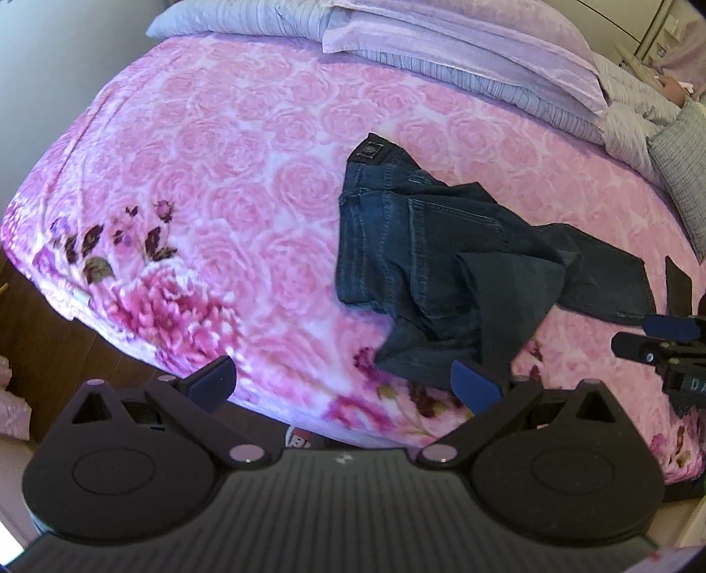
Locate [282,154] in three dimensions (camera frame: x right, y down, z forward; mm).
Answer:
(-113, -227, 561)

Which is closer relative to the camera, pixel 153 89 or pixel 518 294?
pixel 518 294

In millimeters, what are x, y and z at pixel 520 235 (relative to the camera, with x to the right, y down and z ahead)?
(254, -63, 427)

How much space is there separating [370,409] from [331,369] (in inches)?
2.82

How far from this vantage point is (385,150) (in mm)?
527

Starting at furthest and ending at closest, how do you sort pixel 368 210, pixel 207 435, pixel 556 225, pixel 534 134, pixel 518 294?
pixel 534 134 > pixel 556 225 > pixel 368 210 > pixel 518 294 > pixel 207 435

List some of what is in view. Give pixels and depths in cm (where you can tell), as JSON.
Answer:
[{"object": "pink rose-patterned bedspread", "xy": [230, 185], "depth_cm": 51.8}, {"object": "grey checked cushion", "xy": [681, 176]}]

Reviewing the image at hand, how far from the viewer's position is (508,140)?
2.108 feet

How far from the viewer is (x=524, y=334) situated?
38.8cm

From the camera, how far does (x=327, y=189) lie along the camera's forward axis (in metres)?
0.534

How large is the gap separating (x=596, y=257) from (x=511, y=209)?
8.63 inches

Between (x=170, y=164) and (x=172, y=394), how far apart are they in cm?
58.2

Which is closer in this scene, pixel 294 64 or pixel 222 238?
pixel 222 238

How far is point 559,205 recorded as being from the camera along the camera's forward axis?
1.912 ft

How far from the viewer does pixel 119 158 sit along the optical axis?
52.5 cm

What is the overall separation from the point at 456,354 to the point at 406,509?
36.6 centimetres

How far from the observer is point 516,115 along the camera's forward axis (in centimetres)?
68.2

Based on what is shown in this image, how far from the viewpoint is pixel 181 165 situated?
529 millimetres
